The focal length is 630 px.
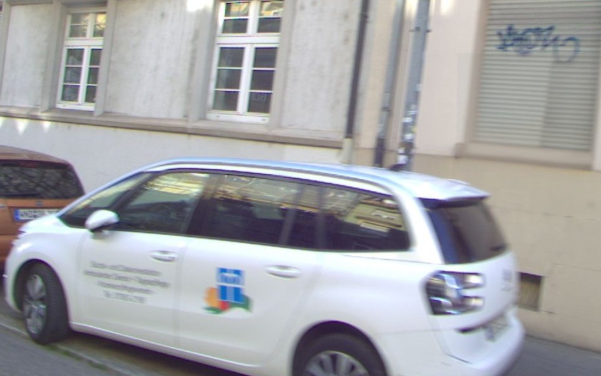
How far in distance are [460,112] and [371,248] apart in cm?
386

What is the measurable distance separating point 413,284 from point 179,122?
6.98 metres

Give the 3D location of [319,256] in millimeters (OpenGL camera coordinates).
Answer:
(128, -426, -4064)

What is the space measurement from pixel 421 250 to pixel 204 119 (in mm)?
6641

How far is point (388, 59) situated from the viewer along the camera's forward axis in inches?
314

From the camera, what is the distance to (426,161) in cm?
754

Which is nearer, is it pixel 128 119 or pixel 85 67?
pixel 128 119

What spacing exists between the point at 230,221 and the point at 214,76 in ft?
19.2

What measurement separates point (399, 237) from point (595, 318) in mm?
3508

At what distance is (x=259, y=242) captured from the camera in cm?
429

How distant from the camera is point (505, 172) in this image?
22.9 feet

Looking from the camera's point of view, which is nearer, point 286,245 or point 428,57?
point 286,245

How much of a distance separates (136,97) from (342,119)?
411 centimetres

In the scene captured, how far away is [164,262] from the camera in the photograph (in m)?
4.62

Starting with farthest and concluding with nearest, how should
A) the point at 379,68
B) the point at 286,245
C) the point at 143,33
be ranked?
the point at 143,33
the point at 379,68
the point at 286,245

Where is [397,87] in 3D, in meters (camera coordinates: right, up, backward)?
(1.23, 1.23, -7.90)

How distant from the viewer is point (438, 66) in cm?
758

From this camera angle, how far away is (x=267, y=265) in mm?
4213

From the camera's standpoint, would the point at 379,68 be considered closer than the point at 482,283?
No

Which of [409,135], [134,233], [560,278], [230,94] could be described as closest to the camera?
[134,233]

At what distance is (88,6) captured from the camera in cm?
1179

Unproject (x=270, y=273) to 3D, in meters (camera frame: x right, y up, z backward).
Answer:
(-0.19, -0.54, -4.16)

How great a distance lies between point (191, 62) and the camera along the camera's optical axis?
1002 cm
